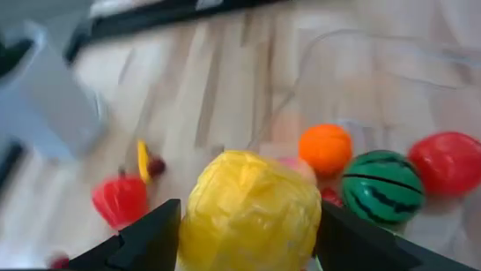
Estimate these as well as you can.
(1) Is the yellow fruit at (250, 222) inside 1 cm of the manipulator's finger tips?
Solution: No.
